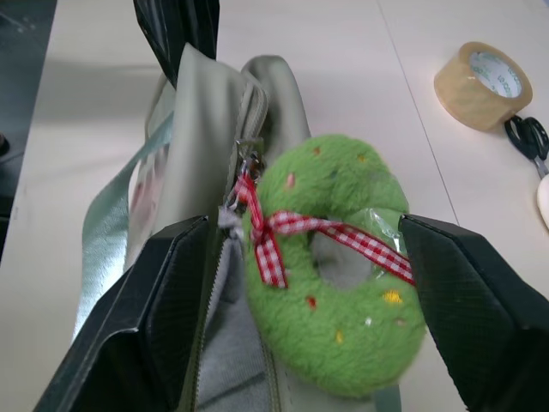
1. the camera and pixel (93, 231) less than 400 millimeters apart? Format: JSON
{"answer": true}
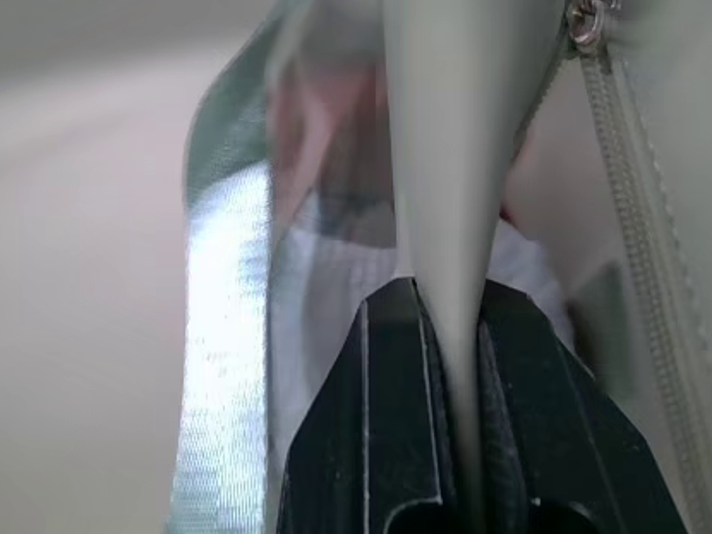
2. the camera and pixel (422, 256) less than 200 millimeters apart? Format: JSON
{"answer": true}
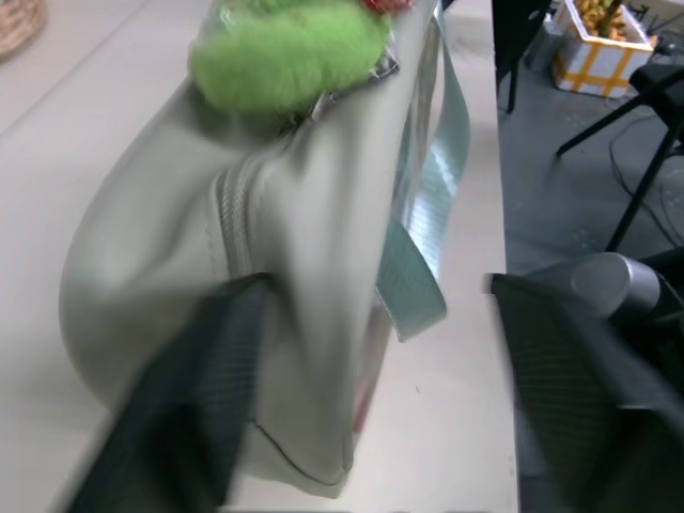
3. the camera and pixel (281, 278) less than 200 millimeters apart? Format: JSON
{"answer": true}
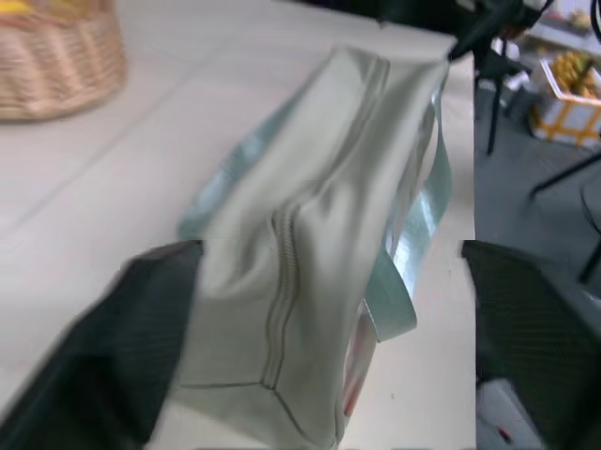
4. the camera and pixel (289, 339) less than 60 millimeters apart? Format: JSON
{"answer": false}
